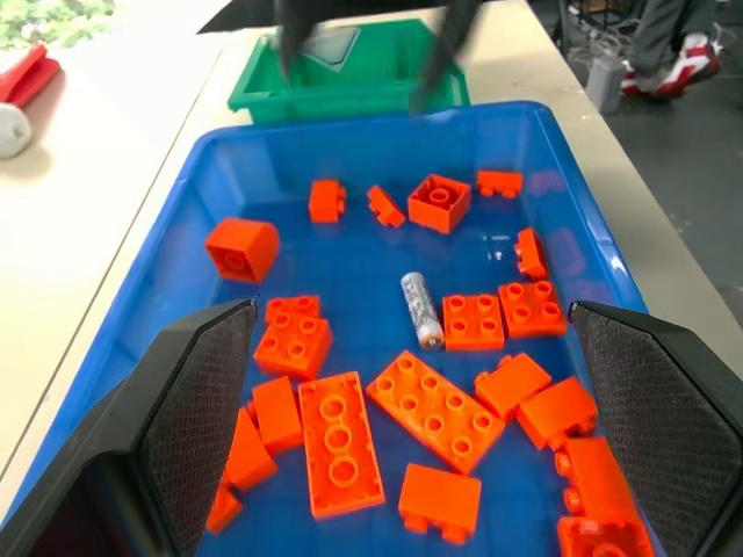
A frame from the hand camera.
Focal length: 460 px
### Give me the width of the orange brick located at x=344, y=475, please. [centimetres]
I'd say 2.9cm.

